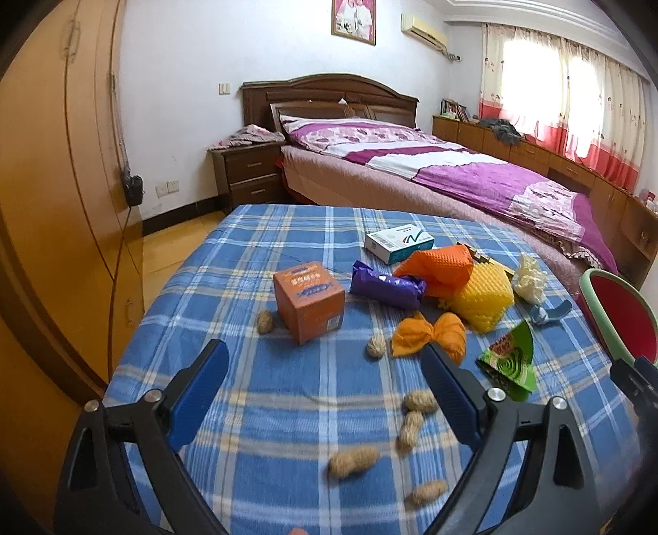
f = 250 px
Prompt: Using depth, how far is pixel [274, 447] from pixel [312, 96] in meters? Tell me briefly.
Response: Roughly 2.27 m in a straight line.

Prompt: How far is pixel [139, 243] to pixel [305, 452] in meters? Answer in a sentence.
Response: They're about 1.64 m apart.

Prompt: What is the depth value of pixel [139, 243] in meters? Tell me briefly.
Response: Somewhere near 1.26 m.

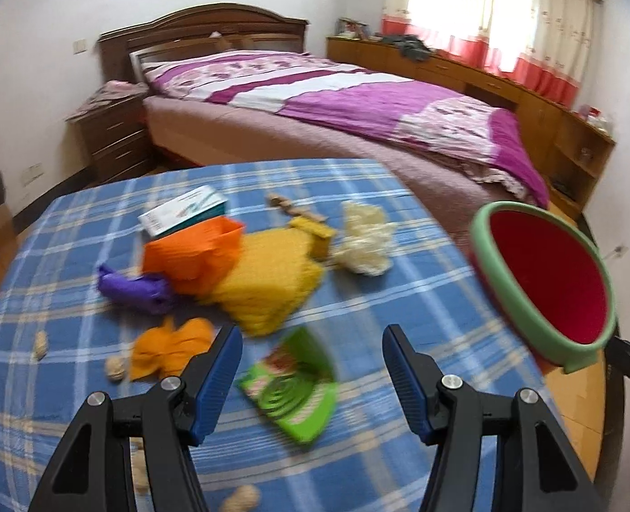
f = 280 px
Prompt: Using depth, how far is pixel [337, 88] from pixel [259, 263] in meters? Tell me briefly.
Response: Roughly 1.28 m in a straight line.

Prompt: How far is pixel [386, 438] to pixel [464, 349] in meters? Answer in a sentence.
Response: They're about 0.10 m apart.

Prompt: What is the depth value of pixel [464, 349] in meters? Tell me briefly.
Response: Somewhere near 0.20 m.

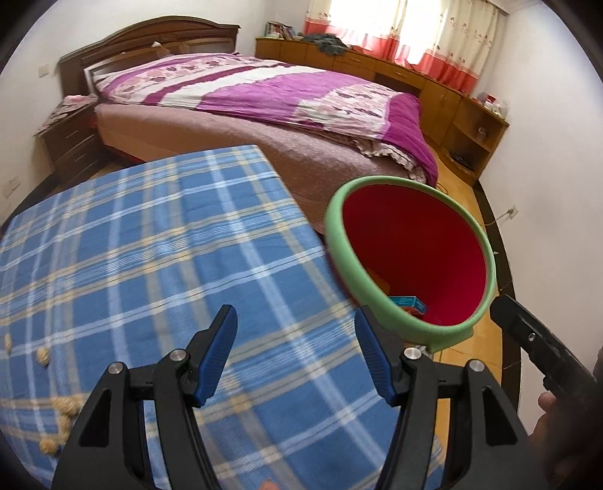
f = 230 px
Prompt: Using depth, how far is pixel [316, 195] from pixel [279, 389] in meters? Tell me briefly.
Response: Roughly 0.61 m in a straight line.

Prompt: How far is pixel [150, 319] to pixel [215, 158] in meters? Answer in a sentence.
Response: They're about 0.27 m apart.

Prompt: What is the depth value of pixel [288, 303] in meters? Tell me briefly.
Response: Somewhere near 0.20 m.

